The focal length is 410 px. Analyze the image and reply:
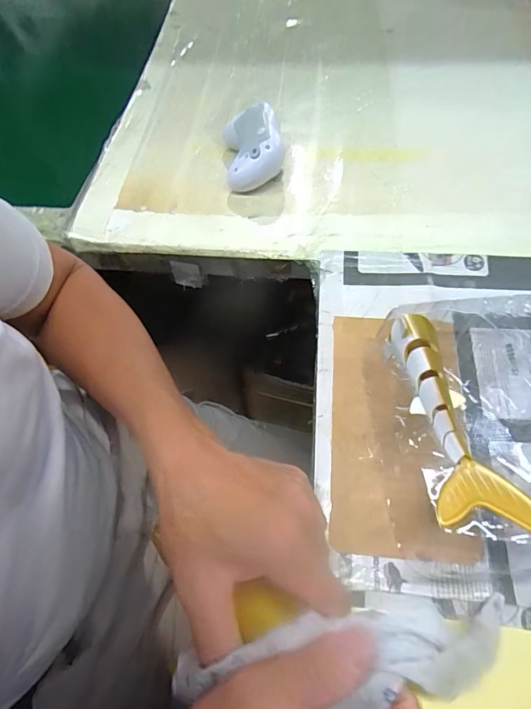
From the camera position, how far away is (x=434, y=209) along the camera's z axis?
456 mm

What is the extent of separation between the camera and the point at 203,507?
0.24m

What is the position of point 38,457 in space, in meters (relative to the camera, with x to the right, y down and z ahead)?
(-0.158, 0.072, 0.284)

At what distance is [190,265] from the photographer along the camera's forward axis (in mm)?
477

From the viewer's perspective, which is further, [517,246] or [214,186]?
[214,186]

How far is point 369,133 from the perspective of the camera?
0.52 meters

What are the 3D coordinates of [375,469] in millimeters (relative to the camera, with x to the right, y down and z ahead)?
(90, 94, 335)

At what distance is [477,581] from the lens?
0.29m

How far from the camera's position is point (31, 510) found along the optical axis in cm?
27.9

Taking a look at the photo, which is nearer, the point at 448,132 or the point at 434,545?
the point at 434,545

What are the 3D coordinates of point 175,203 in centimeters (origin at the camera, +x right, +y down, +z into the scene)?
(-10.9, -18.2, 49.4)

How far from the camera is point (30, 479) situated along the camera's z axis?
27.7 cm

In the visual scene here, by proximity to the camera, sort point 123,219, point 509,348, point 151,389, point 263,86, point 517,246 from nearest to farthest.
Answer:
point 151,389
point 509,348
point 517,246
point 123,219
point 263,86

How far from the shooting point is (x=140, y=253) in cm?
46.5

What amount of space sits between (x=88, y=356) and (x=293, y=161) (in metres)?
0.35

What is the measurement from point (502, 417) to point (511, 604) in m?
0.14

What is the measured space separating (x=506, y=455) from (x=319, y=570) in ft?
0.66

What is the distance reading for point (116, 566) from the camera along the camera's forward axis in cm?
40.9

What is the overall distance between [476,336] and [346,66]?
0.46m

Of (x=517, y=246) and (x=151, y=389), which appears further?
(x=517, y=246)

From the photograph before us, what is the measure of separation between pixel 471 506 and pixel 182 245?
35.9cm

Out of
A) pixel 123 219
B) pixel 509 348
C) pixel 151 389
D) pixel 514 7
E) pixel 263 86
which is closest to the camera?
pixel 151 389

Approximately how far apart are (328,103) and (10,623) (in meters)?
0.63
